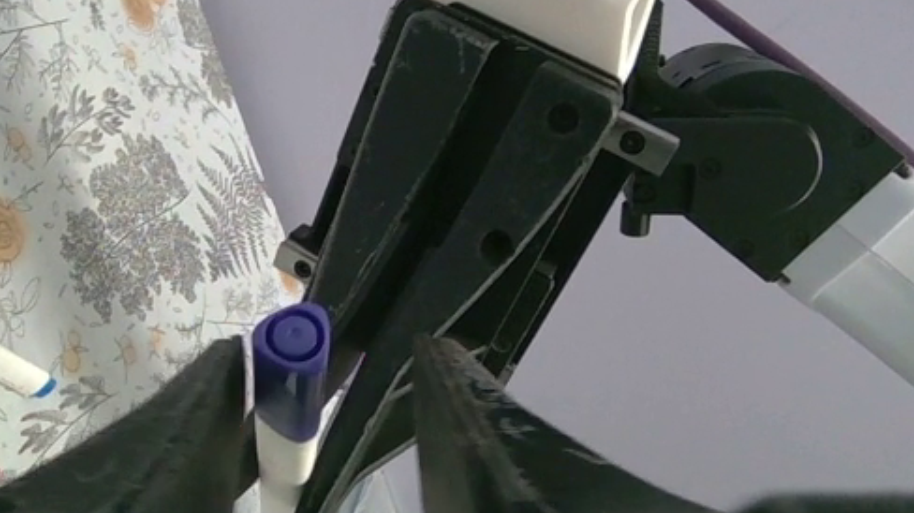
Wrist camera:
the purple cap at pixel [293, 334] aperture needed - 0.011 m.
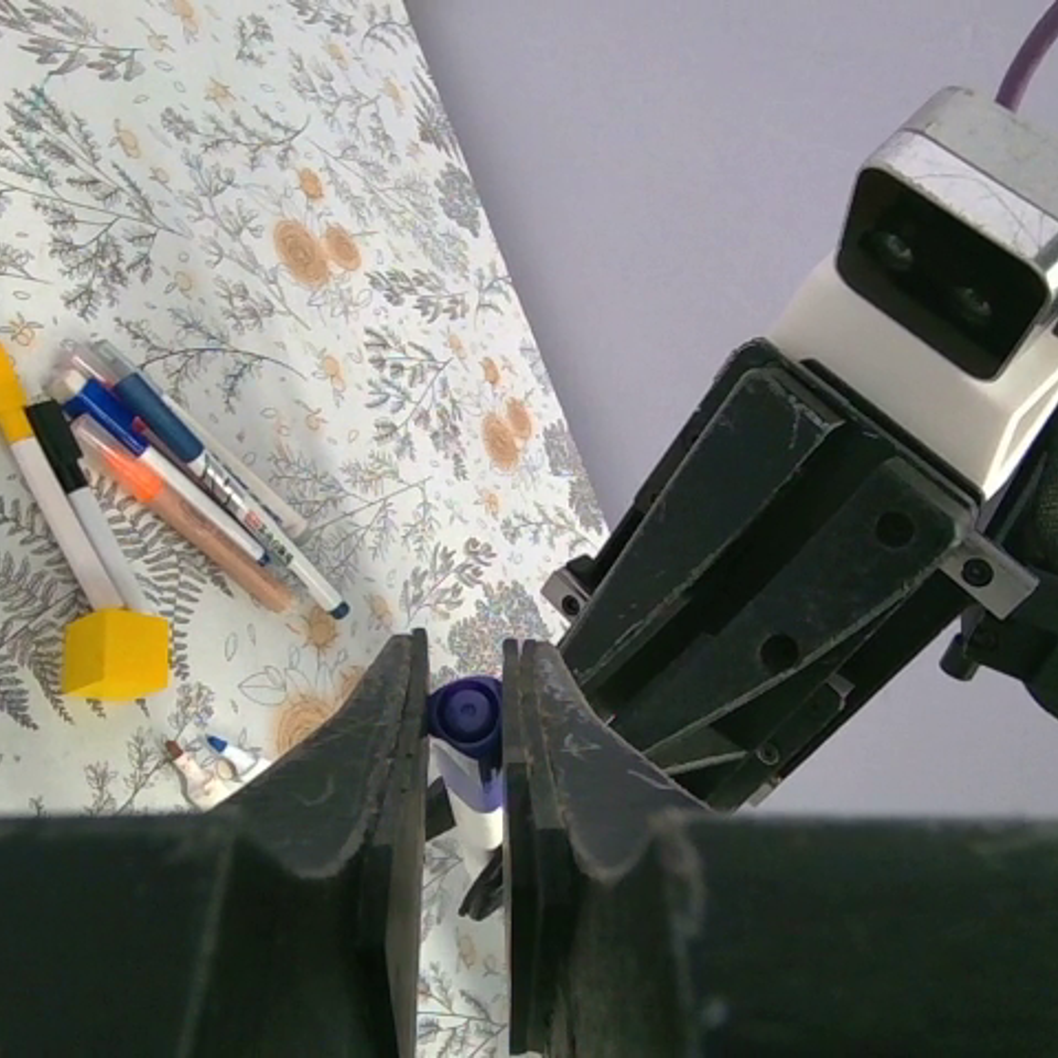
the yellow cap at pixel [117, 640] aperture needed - 0.034 m.
